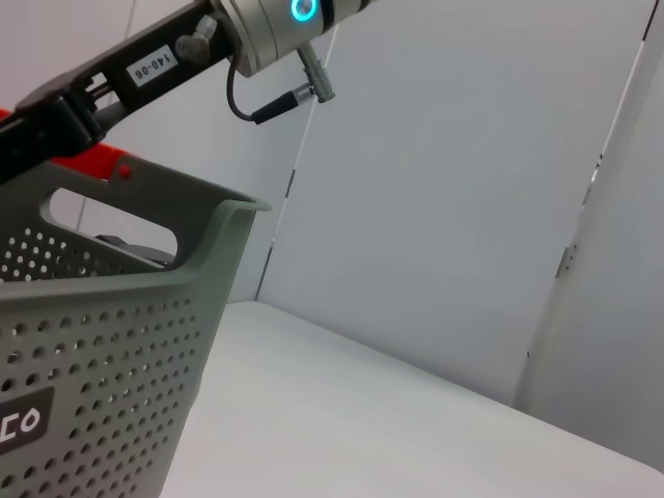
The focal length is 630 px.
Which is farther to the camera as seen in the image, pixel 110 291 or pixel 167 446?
pixel 167 446

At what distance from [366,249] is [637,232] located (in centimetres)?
35.2

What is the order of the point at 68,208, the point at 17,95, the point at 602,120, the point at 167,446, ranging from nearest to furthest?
the point at 167,446, the point at 17,95, the point at 68,208, the point at 602,120

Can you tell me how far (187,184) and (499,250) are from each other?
56.1 centimetres

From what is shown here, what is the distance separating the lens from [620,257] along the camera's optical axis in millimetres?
816

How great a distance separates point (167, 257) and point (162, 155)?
0.216m

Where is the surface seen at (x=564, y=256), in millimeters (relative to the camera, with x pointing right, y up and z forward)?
(315, -5, 837)

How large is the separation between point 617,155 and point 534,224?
13.2 cm

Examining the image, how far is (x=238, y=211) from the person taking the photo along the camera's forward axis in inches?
12.44

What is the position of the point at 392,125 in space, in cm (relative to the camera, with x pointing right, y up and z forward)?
(9.5, 18.1, 89.6)

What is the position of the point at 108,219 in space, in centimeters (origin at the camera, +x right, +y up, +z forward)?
(-21.4, 3.3, 62.8)

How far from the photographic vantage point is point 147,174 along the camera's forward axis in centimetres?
41.4

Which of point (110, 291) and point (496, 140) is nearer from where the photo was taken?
point (110, 291)

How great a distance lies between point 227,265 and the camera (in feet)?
1.108

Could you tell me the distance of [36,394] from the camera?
234 mm

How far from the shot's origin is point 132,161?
42.1 cm

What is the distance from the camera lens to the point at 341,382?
0.716 m

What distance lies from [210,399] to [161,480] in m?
0.204

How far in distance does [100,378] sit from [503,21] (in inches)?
29.90

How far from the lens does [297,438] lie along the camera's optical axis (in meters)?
0.542

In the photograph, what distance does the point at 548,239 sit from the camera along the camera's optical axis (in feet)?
2.749

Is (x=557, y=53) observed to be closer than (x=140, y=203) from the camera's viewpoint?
No

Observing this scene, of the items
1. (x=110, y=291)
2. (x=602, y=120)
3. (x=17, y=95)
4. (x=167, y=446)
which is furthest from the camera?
(x=602, y=120)
